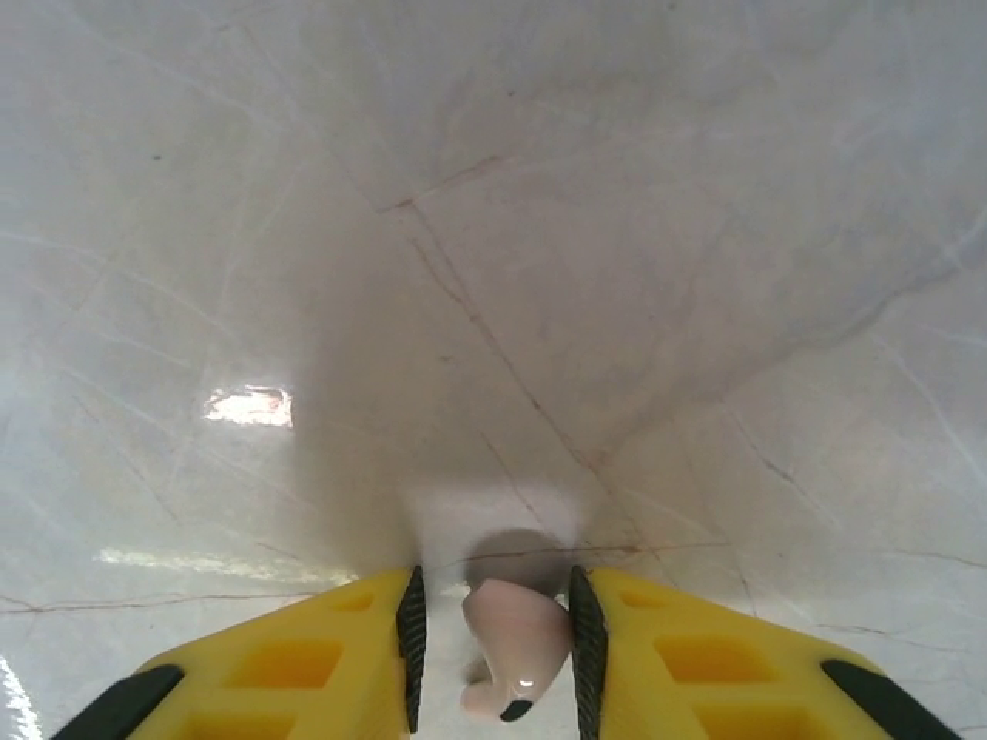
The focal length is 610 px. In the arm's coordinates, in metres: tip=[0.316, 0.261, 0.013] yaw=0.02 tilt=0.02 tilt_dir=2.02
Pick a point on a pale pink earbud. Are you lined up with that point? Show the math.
Pale pink earbud: pixel (522, 631)
Spot straight below the gripper: (495, 600)
Gap right in the image ≈ 0.004 m
Gap up in the image ≈ 0.003 m
Image right, in the arm's axes = (cos(yaw), sin(yaw)) = (cos(0.02), sin(0.02)) = (1.000, 0.020)
Image up, in the arm's axes = (-sin(yaw), cos(yaw)) = (-0.020, 1.000)
Move = gap right × image right + gap up × image up = 0.004 × (1.000, 0.020) + 0.003 × (-0.020, 1.000) = (0.004, 0.003) m
Goal = tip + move = (0.316, 0.261) + (0.004, 0.003) = (0.320, 0.264) m
Length of the move = √(0.004² + 0.003²) = 0.005 m
Lined up (within 0.02 m)? 0.005 < 0.02, so yes
